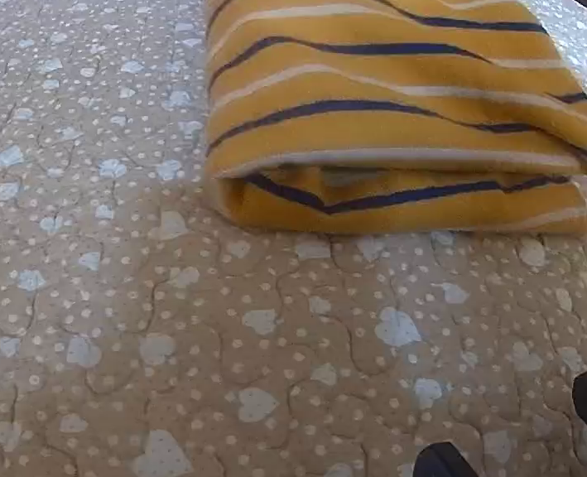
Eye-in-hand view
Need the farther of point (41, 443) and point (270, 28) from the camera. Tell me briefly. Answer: That's point (270, 28).
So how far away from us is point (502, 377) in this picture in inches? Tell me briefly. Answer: Depth: 7.1 inches.
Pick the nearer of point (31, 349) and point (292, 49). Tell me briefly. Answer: Should be point (31, 349).
